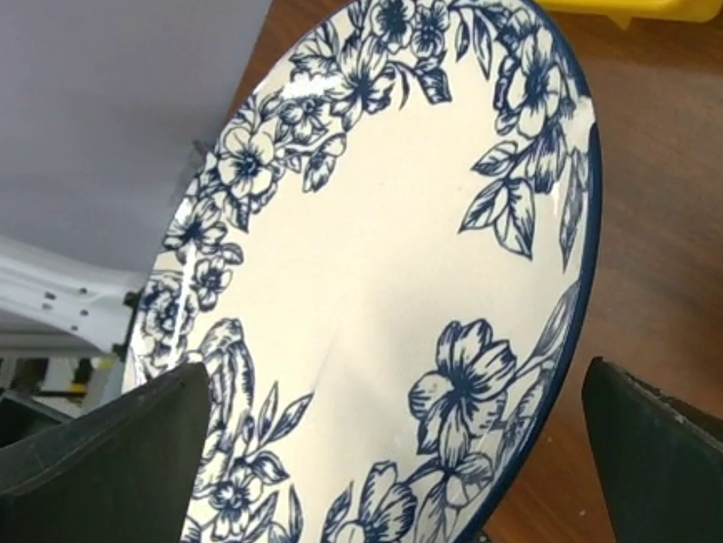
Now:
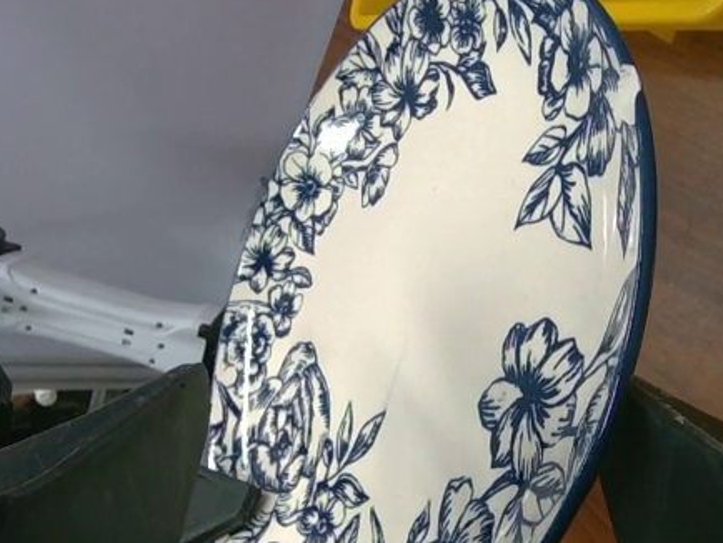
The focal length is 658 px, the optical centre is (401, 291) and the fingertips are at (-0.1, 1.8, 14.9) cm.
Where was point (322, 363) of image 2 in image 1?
[248, 341]
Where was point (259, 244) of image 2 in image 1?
[189, 215]
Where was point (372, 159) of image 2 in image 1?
[318, 145]
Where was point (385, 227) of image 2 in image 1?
[326, 214]
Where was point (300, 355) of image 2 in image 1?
[225, 331]
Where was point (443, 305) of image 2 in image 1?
[381, 297]
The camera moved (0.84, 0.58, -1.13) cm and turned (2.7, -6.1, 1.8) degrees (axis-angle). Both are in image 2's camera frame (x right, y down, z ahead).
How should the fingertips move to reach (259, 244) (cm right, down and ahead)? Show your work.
Same point in image 1: (189, 215)
Lens distortion: small
With the camera's turn undone = (189, 215) rotated by (-2.7, 6.1, -1.8) degrees = (263, 253)
Parallax in y = 253 - 244 = 9 px, too small to triangulate
Depth ≈ 28.1 cm
Right of the camera = (x - centre x) × depth / focal length = (259 - 401) × 28.1 / 658 = -6.1 cm
Down from the camera = (y - centre y) × depth / focal length = (244 - 291) × 28.1 / 658 = -2.0 cm
From the fingertips = (right, down, depth) - fingertips = (-6.1, -2.0, 28.1) - (-0.1, 1.8, 14.9) = (-6.0, -3.8, 13.2) cm
Between the fingers? no
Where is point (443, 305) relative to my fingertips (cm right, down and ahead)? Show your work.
Same point in image 1: (381, 297)
Lens distortion: small
With the camera's turn undone = (381, 297) rotated by (-2.7, 6.1, -1.8) degrees = (452, 328)
Parallax in y = 328 - 305 = 23 px
Pixels from centre = 328 - 291 = 37 px
Depth = (focal length × move down - pixels from centre × move ahead) / parallax = (658 × 0.58 - 37 × (-1.13)) / 23 = (381.64 - (-41.81)) / 23 = 423.45 / 23 = 18.4 cm
Right of the camera = (x - centre x) × depth / focal length = (443 - 401) × 18.4 / 658 = 1.2 cm
Down from the camera = (y - centre y) × depth / focal length = (305 - 291) × 18.4 / 658 = 0.4 cm
From the fingertips = (right, down, depth) - fingertips = (1.2, 0.4, 18.4) - (-0.1, 1.8, 14.9) = (1.3, -1.4, 3.5) cm
Between the fingers? no
